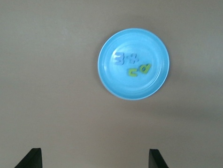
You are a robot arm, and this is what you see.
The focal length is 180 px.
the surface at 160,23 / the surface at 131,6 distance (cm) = 9.4
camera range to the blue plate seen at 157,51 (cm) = 51.9
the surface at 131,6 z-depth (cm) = 51.6
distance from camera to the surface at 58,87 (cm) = 56.5
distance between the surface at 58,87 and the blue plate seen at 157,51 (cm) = 31.4
